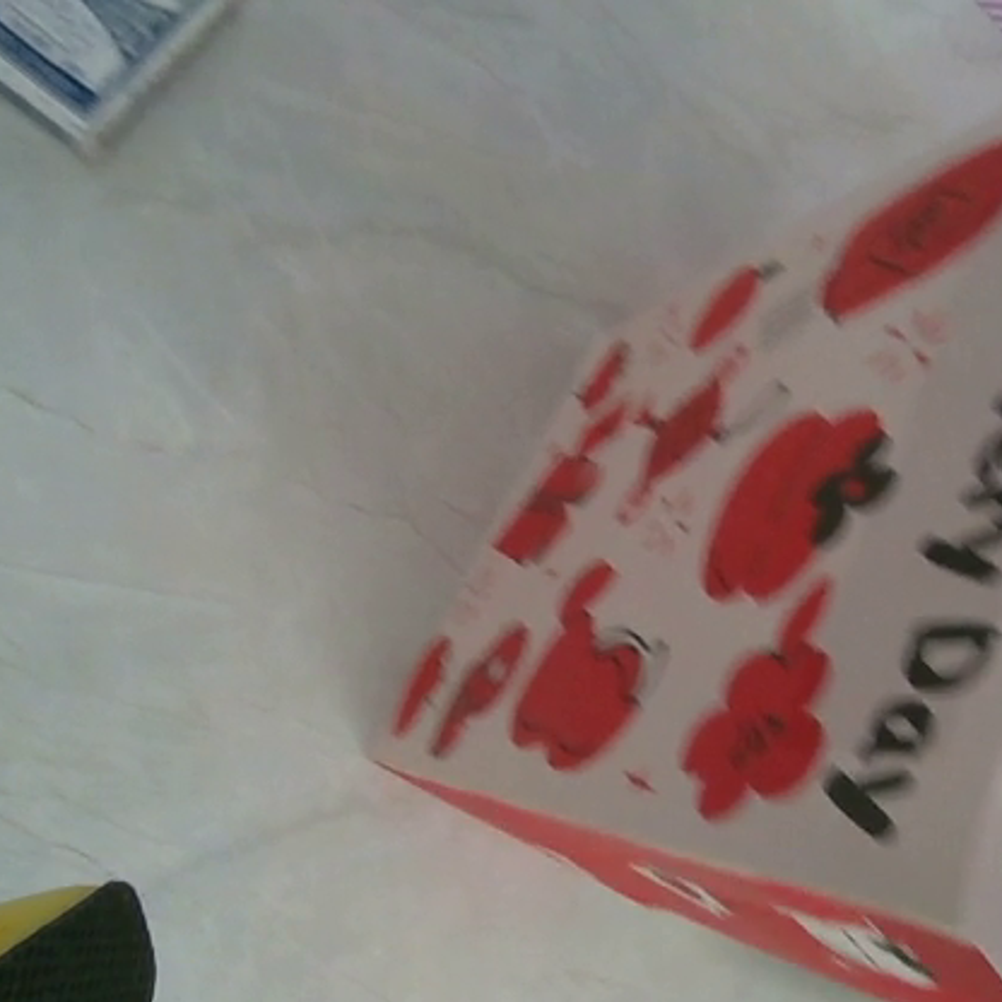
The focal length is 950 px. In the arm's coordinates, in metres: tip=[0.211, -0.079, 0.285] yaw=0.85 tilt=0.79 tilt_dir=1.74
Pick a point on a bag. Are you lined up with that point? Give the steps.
Bag: pixel (808, 557)
Where the gripper would land if it went straight down: (174, 775)
Error right in the picture ≈ 0.094 m
Error up in the picture ≈ 0.055 m
Picture right, in the arm's axes = (cos(yaw), sin(yaw)) = (cos(0.85), sin(0.85)) = (0.660, 0.751)
Picture up, in the arm's axes = (-sin(yaw), cos(yaw)) = (-0.751, 0.660)
Move = error right · picture right + error up · picture up = 0.094 · (0.660, 0.751) + 0.055 · (-0.751, 0.660) = (0.021, 0.107) m
New position = tip + move = (0.211, -0.079) + (0.021, 0.107) = (0.232, 0.028) m
Length of the move = √(0.021² + 0.107²) = 0.109 m
Lined up (within 0.02 m)? 0.109 ≥ 0.02, so no
